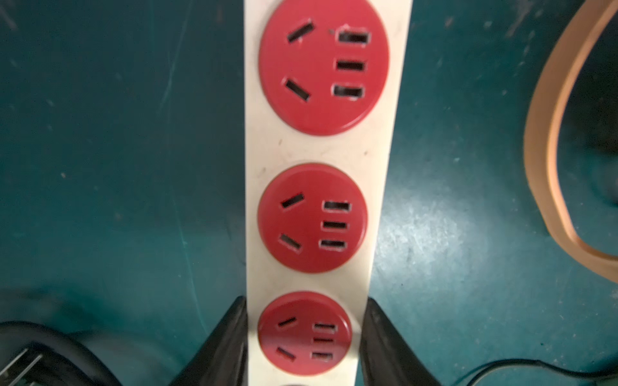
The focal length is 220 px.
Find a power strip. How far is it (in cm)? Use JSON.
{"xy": [340, 145], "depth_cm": 6.7}
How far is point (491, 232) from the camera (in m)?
0.122
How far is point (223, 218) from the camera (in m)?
0.116
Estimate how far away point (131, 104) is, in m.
0.097
